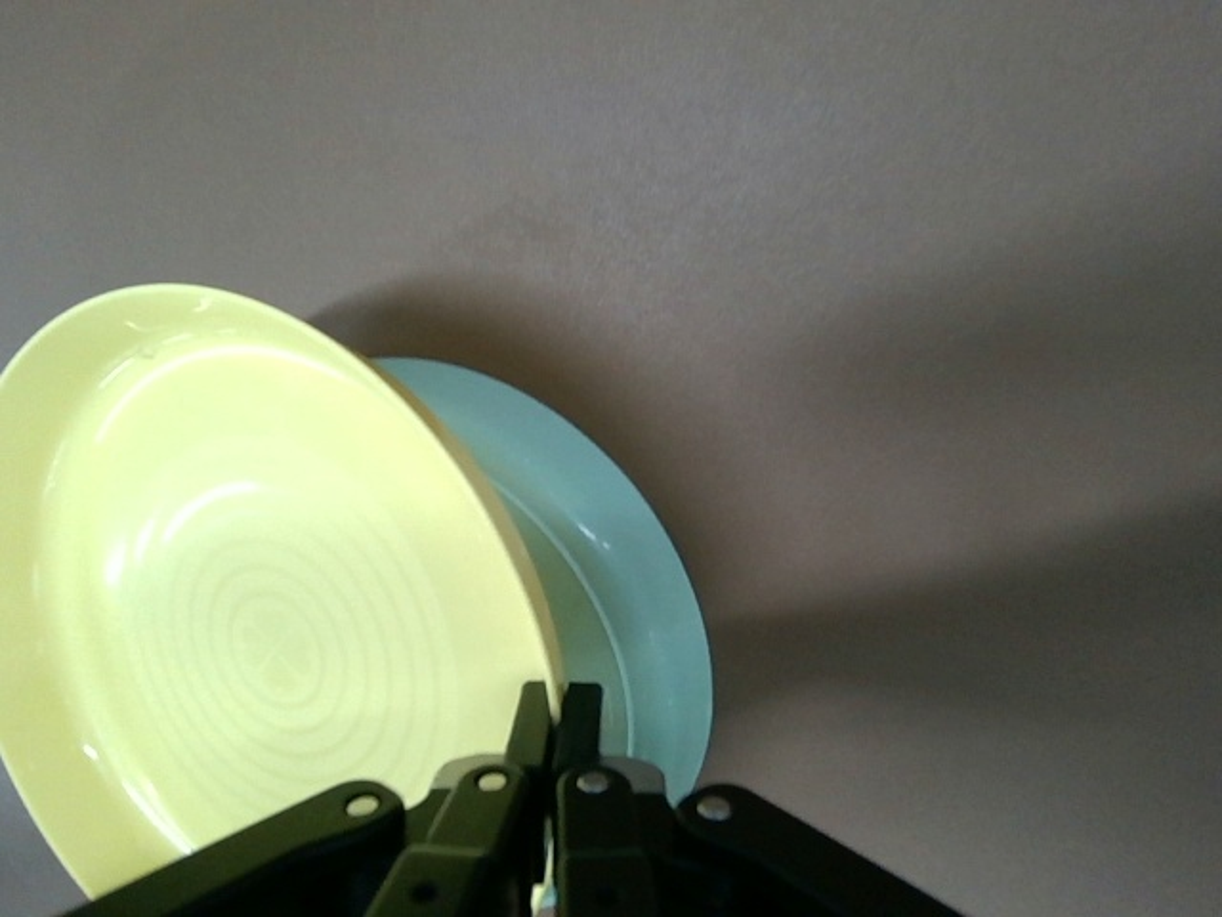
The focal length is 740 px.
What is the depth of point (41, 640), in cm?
20.4
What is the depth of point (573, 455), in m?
0.194
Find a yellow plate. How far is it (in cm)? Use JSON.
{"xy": [249, 593], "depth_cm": 18.7}
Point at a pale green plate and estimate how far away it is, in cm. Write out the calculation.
Location: (621, 581)
Endpoints: (477, 373), (704, 760)
Size in pixels = sqrt((704 - 477)^2 + (760 - 373)^2) = 449 px
True size: about 12.0 cm
Depth = focal length * true size / size in pixels = 740 * 12.0 / 449 = 19.8 cm
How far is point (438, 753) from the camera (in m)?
0.175
